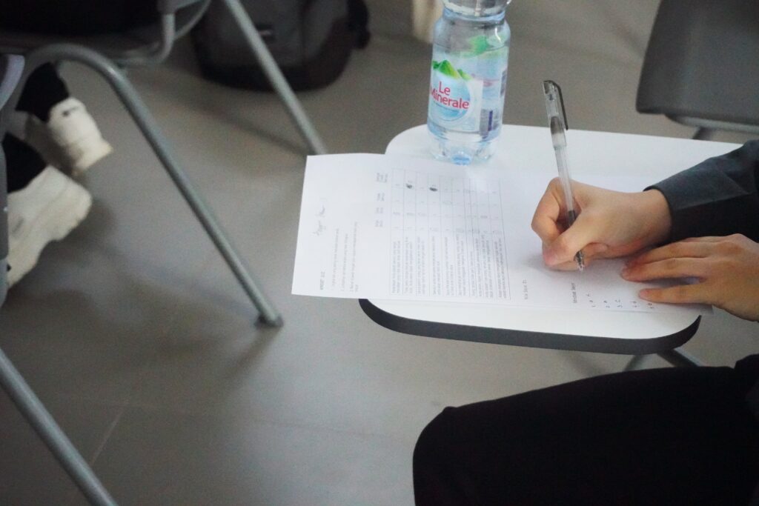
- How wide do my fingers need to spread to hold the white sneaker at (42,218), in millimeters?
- My estimate is 87 millimeters.
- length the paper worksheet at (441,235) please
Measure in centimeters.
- 28.8 centimeters end to end.
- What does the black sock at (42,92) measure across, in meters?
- Maybe 0.068 meters.
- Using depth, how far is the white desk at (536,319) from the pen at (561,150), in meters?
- Just about 0.132 meters.
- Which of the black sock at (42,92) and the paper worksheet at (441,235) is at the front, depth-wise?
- That would be the paper worksheet.
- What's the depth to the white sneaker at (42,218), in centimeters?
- I'd say 129.9 centimeters.
